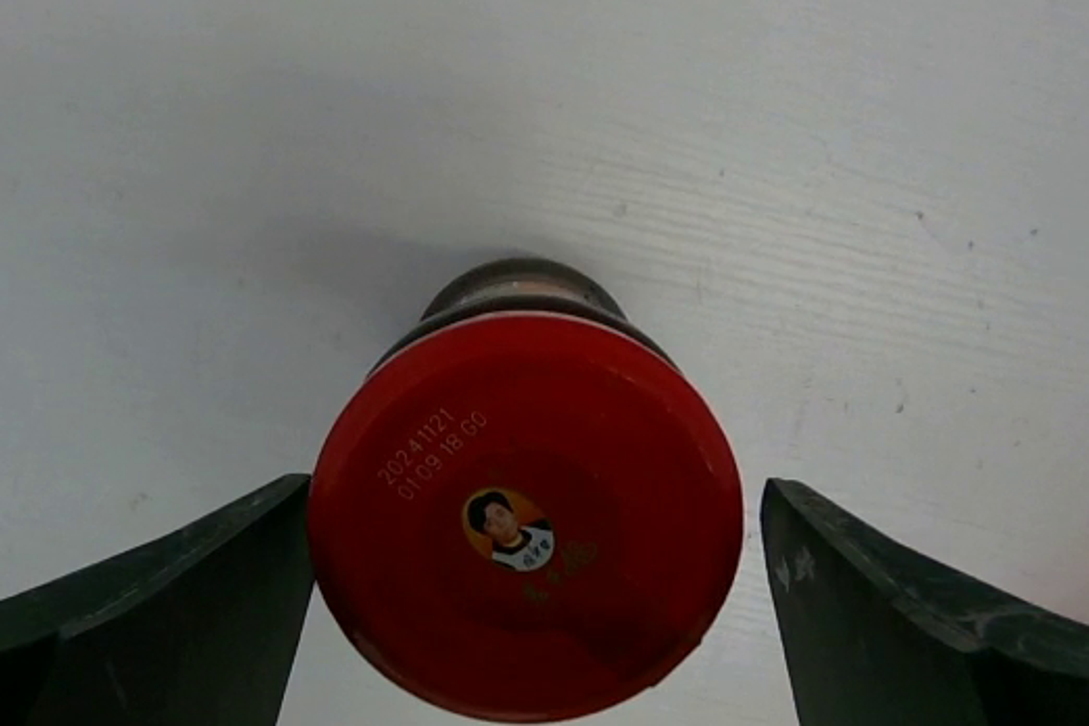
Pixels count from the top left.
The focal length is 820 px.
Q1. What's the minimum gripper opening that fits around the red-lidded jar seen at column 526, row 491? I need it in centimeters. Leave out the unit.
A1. 6.7

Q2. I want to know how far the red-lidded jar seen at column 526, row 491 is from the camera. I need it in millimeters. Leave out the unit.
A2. 128

